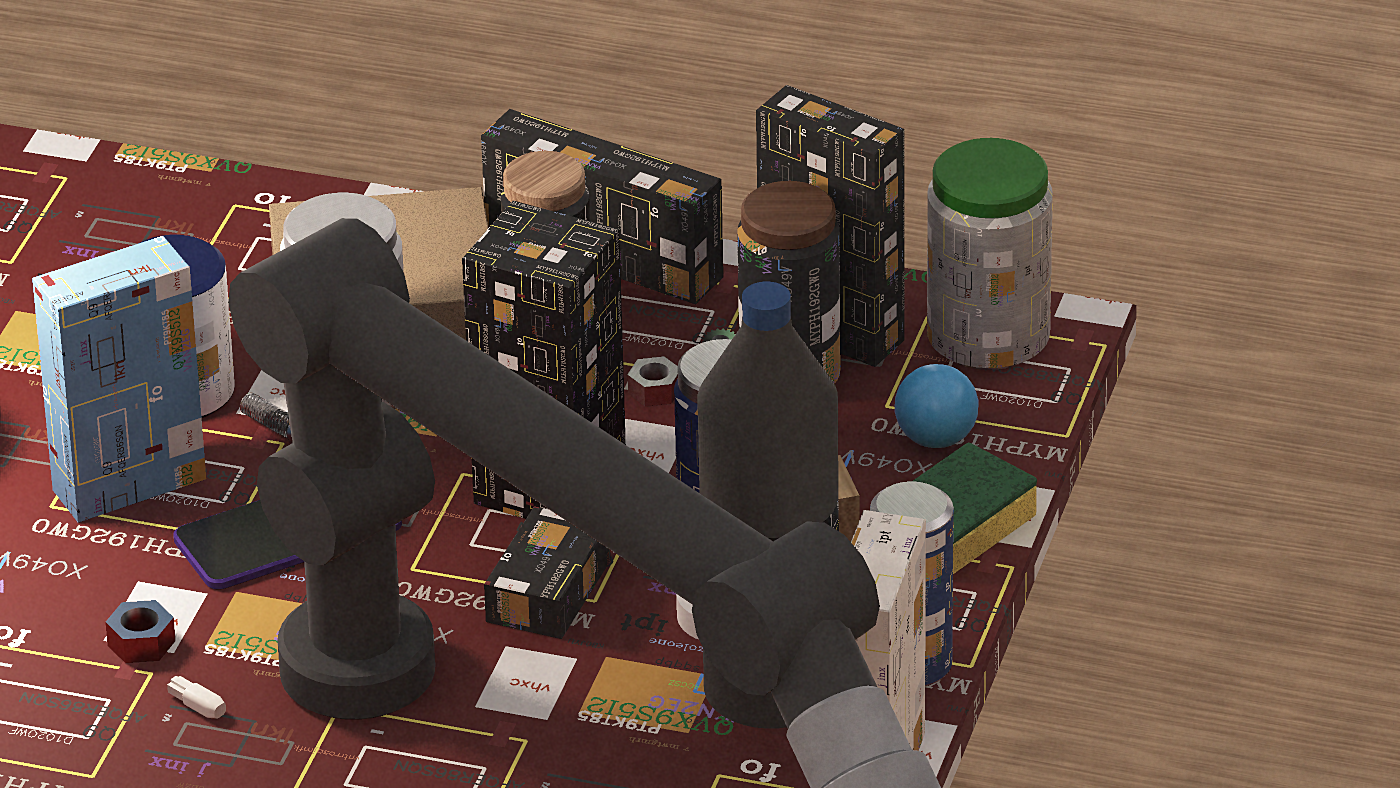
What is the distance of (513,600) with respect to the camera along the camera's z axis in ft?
14.147

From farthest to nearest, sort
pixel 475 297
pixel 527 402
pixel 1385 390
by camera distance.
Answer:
pixel 1385 390
pixel 475 297
pixel 527 402

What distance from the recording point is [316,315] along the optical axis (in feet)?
13.388

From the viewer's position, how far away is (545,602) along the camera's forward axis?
4303 millimetres

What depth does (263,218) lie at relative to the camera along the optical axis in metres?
4.703

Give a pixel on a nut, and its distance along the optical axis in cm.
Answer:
(653, 381), 451.2 cm

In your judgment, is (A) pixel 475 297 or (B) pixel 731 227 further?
(B) pixel 731 227

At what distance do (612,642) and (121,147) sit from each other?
0.678 metres

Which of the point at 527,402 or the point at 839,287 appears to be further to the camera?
the point at 839,287

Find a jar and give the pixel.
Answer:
(989, 254)

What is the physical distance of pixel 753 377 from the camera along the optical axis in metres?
4.097

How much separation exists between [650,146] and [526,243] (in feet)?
6.591

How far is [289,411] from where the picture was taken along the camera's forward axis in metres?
4.160

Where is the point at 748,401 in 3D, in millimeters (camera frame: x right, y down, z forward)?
(30, 5, 4100)

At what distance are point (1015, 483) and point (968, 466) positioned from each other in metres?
0.036

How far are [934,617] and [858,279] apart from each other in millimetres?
357

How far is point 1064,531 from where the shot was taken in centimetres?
583.8

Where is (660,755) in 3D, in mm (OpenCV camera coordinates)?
(-25, 231, 4222)

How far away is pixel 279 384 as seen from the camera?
14.912 ft
